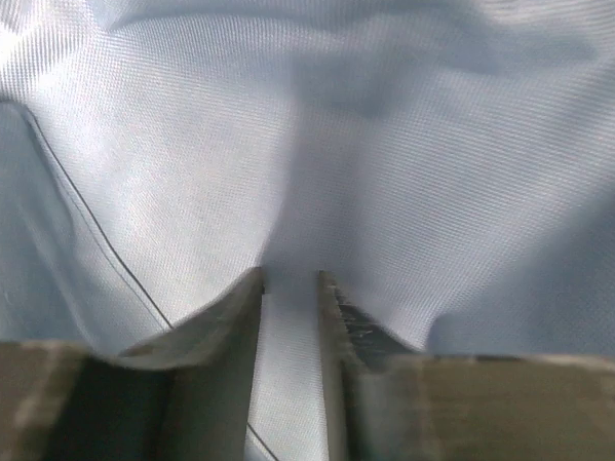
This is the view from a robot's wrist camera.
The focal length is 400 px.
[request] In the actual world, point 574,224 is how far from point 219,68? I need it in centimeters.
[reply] Approximately 12.4 centimeters.
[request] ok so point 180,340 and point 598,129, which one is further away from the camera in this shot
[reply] Point 598,129.
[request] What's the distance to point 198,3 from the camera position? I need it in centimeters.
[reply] Approximately 12.4 centimeters.
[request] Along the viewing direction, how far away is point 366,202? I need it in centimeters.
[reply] Approximately 13.8 centimeters.
